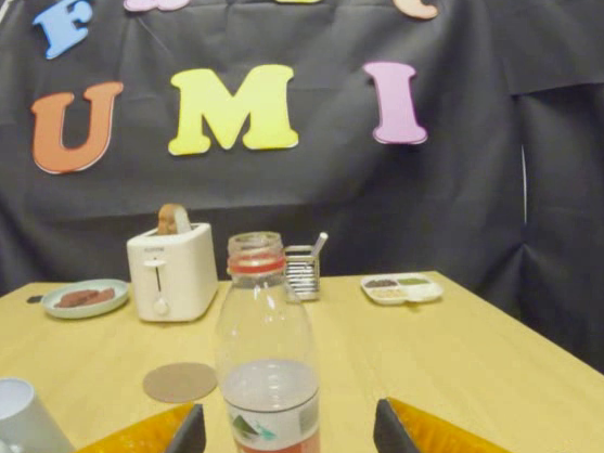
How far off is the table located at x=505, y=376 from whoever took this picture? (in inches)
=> 13.1 in.
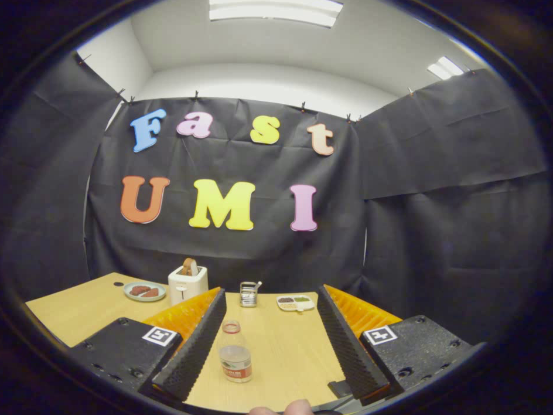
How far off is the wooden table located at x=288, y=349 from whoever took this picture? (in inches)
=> 14.8 in.
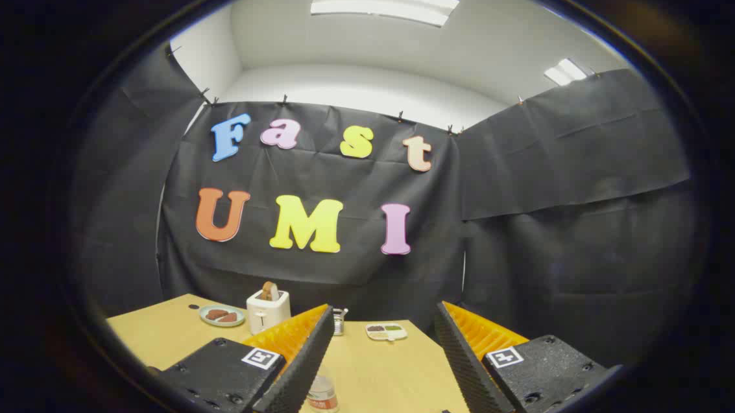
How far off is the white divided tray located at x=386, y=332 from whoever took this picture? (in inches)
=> 25.2 in.
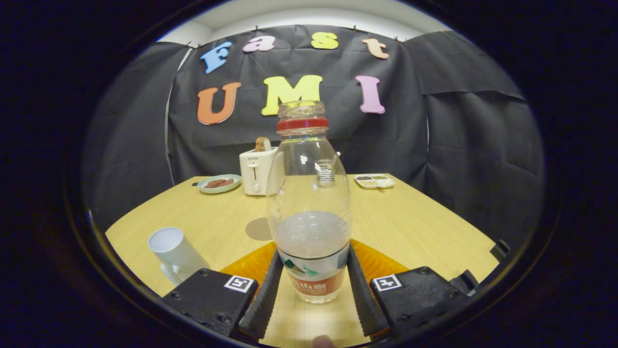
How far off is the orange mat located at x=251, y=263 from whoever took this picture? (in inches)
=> 3.8 in.
